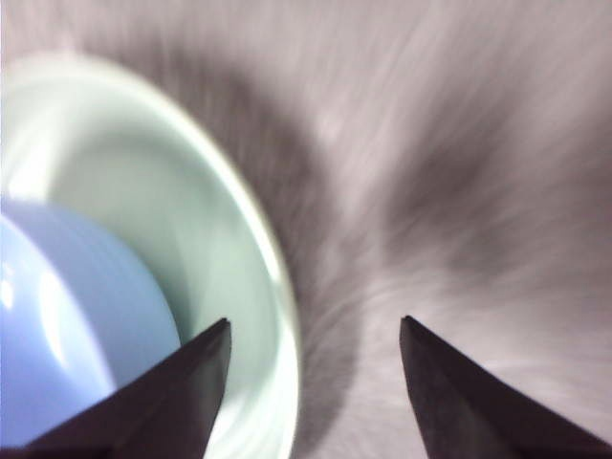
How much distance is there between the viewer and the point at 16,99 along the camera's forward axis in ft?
0.599

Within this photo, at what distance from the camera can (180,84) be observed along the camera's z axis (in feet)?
0.541

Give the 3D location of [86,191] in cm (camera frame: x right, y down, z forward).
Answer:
(-10.0, -1.6, 19.2)

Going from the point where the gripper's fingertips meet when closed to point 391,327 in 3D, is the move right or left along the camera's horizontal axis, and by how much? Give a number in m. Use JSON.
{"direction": "right", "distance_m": 0.026}

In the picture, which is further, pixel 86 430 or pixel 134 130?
pixel 134 130

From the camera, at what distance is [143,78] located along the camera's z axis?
0.561 feet

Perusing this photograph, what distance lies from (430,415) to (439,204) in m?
0.063

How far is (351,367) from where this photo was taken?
15.6 cm

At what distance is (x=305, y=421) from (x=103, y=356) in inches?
3.33

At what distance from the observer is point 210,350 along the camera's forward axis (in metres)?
0.103

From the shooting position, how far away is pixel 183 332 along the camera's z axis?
17.9 cm

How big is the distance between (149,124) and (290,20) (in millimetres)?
65

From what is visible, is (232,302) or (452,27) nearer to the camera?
(452,27)

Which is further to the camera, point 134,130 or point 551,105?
point 134,130

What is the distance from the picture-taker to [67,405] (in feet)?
0.590

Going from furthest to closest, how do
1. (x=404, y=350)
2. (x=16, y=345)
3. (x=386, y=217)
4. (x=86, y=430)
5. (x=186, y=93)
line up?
1. (x=16, y=345)
2. (x=186, y=93)
3. (x=386, y=217)
4. (x=404, y=350)
5. (x=86, y=430)

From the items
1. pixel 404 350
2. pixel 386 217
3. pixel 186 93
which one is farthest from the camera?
pixel 186 93

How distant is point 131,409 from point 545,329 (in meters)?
0.113

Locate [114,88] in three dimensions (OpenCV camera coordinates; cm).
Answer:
(-7.3, -5.1, 16.0)

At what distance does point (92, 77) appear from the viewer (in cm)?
16.1

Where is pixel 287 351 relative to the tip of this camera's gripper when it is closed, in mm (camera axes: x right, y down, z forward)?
(-11, 15, 34)

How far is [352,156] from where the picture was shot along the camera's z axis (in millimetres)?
143

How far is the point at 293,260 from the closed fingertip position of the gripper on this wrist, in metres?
0.039

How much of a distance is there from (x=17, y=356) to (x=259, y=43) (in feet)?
0.537

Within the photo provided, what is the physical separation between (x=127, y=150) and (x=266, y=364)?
0.103 metres

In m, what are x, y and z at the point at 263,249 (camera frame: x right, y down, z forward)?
(-0.017, 0.007, 0.146)

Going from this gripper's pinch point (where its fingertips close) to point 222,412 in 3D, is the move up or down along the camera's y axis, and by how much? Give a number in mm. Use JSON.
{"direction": "down", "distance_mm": 46}
